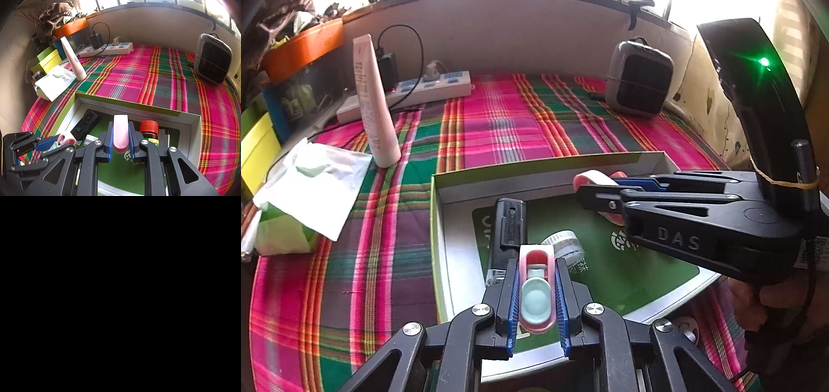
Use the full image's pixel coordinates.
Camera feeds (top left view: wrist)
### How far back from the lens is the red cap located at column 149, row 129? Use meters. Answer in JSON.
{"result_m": 0.115}

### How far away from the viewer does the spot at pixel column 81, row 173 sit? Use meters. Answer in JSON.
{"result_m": 0.044}

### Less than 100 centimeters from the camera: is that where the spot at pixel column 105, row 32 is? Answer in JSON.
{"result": true}

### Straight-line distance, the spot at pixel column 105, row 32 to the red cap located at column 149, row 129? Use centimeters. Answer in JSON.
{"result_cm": 55.6}

